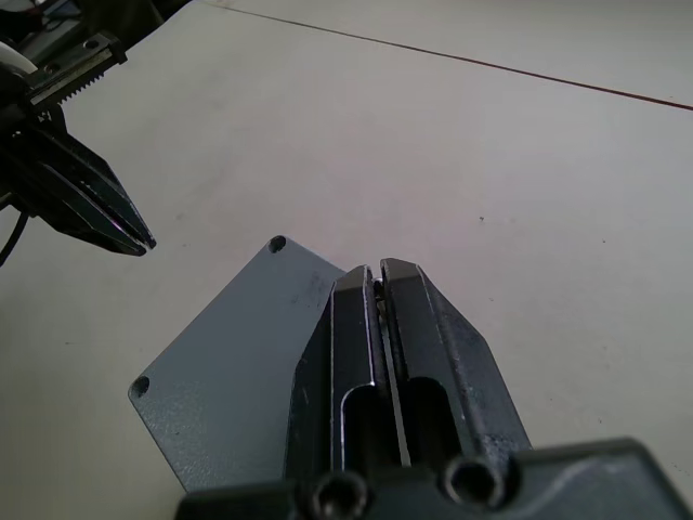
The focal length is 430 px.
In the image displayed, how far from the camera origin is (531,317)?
0.528 ft

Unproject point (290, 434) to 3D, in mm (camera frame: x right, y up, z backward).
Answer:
(-9, -27, -65)

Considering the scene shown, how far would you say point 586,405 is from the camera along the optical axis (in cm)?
13.8

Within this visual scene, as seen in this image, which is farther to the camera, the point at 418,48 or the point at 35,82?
the point at 418,48

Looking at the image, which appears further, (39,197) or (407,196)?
(407,196)

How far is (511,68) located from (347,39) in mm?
157

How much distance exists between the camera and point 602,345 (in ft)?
0.485

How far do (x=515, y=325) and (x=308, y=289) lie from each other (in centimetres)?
8.4

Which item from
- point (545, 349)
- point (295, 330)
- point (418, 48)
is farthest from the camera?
point (418, 48)

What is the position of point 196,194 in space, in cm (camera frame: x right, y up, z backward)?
(-10.4, 4.5, -28.8)

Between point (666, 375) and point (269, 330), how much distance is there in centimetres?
12.8

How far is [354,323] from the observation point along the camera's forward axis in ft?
0.253

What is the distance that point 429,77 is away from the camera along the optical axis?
0.282 meters

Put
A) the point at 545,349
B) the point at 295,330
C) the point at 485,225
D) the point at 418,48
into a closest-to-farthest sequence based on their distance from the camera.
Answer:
the point at 295,330 < the point at 545,349 < the point at 485,225 < the point at 418,48

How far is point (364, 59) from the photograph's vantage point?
32.7 cm

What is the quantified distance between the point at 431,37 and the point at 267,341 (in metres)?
0.285

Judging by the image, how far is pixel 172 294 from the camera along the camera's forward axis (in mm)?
239

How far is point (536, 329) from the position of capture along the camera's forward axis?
15.8cm

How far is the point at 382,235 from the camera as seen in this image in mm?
206

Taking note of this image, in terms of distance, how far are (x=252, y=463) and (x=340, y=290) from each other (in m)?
0.049

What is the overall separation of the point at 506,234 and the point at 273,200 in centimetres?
13.4

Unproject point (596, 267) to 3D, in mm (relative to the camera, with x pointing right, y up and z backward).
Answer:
(97, -2, -166)

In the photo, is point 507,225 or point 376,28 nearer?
point 507,225
